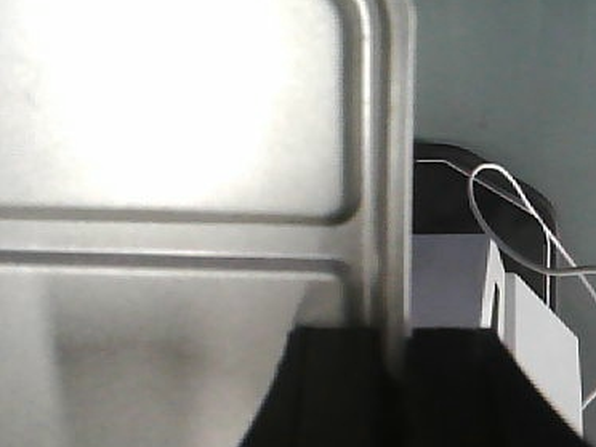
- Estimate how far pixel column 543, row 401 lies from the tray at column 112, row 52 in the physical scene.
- about 82mm
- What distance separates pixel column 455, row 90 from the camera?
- about 1053mm
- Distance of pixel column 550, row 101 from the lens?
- about 948mm
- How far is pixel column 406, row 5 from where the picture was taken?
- about 114mm
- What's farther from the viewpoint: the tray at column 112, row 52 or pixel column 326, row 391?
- the tray at column 112, row 52
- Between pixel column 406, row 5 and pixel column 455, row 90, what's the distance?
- about 971mm
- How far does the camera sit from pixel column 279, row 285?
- about 134mm
